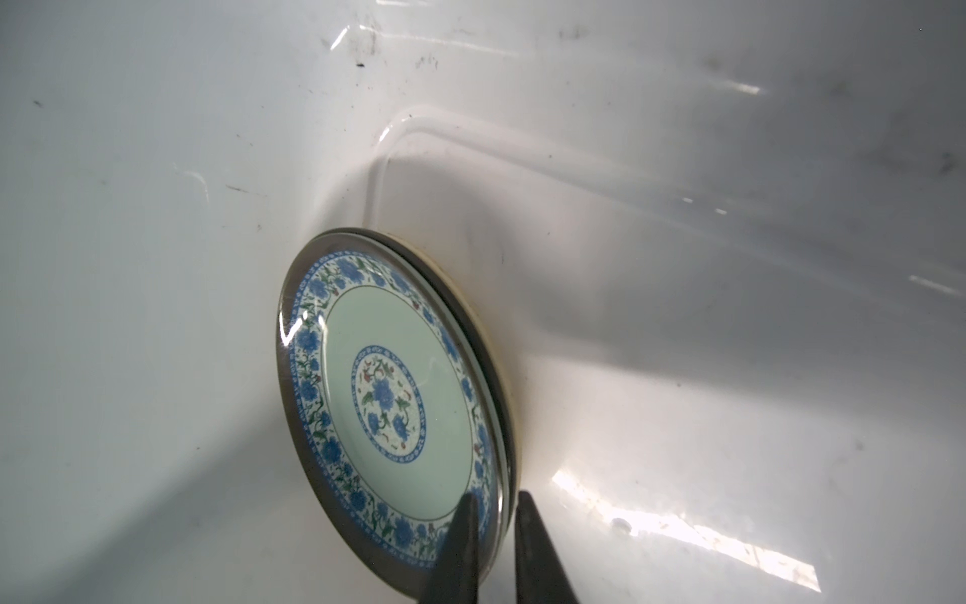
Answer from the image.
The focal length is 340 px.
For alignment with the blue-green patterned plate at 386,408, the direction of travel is left.
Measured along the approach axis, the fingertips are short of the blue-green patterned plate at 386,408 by 6 cm.
